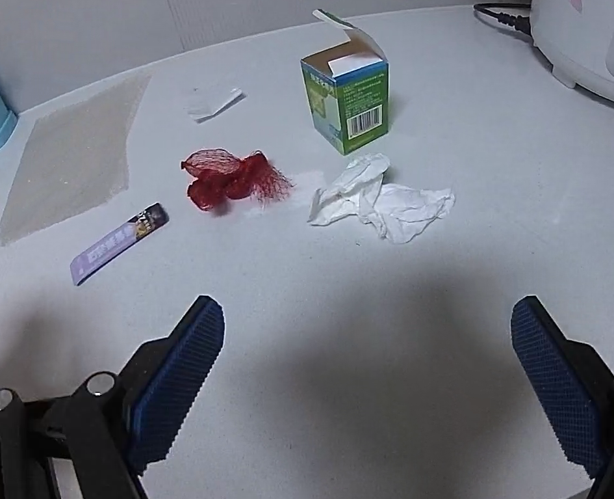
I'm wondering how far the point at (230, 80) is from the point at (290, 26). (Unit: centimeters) 12.7 cm
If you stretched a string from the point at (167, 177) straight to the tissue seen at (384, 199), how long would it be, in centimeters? 20.2 cm
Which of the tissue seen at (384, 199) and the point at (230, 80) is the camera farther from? the point at (230, 80)
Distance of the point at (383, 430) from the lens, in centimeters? 21.1 cm
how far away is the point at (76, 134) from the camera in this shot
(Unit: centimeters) 43.2 cm
